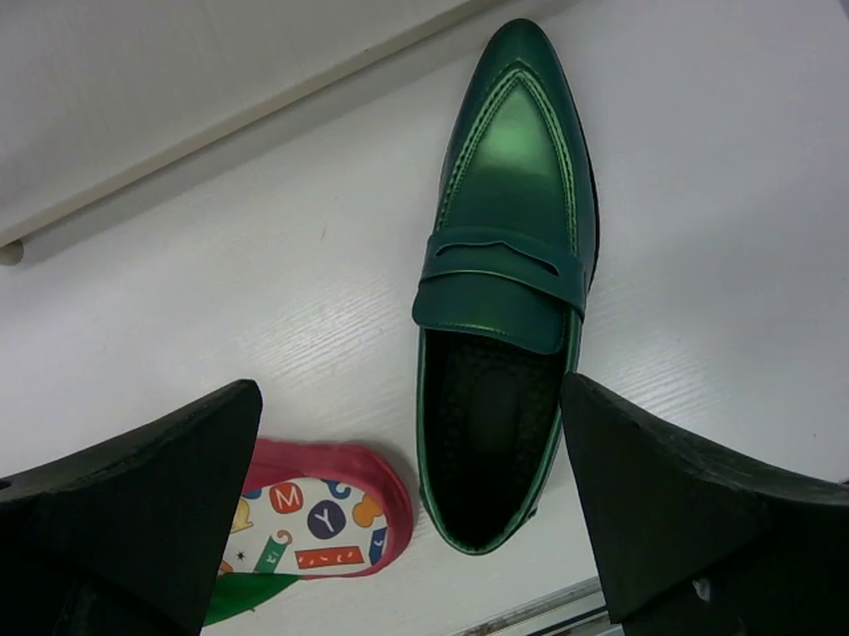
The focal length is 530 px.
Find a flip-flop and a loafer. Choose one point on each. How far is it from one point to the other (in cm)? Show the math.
Flip-flop: at (323, 510), depth ~ 33.2 cm
Loafer: at (511, 255), depth ~ 27.4 cm
Gap across the image ~ 19.0 cm
Depth gap = 33.2 - 27.4 = 5.8 cm
Straight-line distance = sqrt(gap across the image**2 + depth gap**2) = sqrt(19.0**2 + 5.8**2) = 19.9 cm
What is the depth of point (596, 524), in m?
0.12
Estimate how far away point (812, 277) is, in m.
0.32
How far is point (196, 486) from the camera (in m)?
0.11
